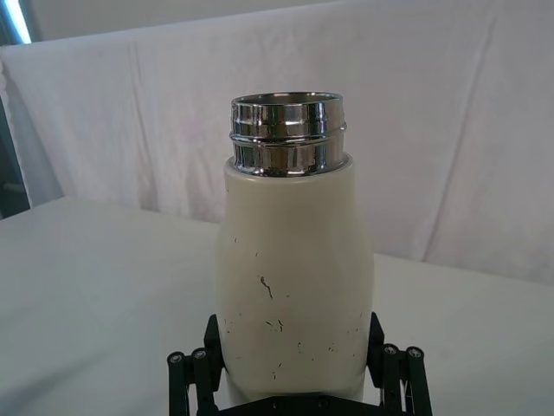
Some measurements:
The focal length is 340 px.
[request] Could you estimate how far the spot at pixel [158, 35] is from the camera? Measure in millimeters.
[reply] 556 mm
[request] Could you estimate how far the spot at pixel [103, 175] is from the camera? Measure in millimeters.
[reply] 752 mm
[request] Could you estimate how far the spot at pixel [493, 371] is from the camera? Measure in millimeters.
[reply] 278 mm
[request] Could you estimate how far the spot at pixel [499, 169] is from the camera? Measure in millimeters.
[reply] 399 mm
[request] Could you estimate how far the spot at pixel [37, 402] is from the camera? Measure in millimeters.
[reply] 273 mm
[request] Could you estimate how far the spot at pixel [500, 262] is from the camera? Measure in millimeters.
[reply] 437 mm
